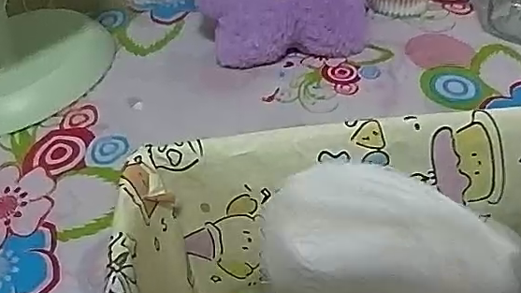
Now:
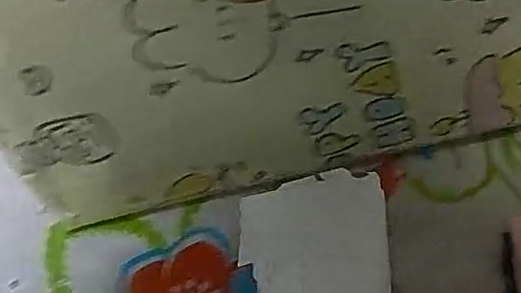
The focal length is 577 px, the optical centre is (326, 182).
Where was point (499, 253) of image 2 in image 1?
out of view
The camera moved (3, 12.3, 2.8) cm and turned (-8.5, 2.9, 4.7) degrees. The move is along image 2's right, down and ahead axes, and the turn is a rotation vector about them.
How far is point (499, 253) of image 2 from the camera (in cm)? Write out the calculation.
In image 1: out of view, so can't triangulate
Depth ≈ 14.6 cm
